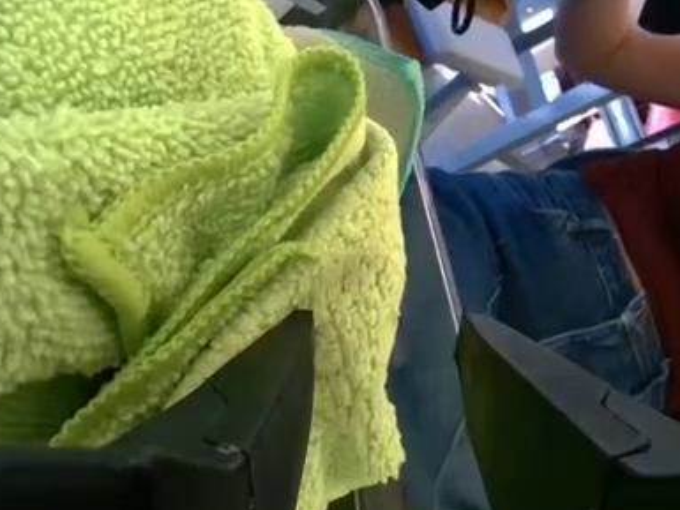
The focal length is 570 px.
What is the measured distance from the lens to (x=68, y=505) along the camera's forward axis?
0.119 feet

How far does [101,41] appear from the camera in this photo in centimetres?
10.7

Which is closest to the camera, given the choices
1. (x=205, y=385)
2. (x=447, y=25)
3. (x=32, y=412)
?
(x=205, y=385)

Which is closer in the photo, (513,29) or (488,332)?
(488,332)

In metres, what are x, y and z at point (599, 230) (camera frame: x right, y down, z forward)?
(0.263, -0.026, 0.587)

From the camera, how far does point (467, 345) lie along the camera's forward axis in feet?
0.320

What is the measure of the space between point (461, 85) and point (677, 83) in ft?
1.193

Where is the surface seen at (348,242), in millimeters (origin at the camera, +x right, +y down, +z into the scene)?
(2, -2, 112)

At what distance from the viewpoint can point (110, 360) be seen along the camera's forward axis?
102 millimetres

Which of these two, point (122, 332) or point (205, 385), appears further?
point (122, 332)

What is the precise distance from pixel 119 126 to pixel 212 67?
28 millimetres

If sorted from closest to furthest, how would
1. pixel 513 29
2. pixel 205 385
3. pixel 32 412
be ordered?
pixel 205 385
pixel 32 412
pixel 513 29

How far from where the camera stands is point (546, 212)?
1.943ft

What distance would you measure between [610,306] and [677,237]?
0.102 metres

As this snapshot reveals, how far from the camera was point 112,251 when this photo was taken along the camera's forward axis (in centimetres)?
9.7

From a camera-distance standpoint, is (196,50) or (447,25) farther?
(447,25)

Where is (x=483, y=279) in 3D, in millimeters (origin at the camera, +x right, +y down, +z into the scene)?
(131, 22, 534)

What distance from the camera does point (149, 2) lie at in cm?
11.3

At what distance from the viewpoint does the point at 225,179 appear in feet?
0.350

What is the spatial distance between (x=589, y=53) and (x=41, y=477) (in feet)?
2.060

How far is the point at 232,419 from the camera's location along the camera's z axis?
0.065 metres

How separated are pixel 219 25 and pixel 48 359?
2.94 inches

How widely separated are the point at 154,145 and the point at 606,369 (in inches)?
20.85
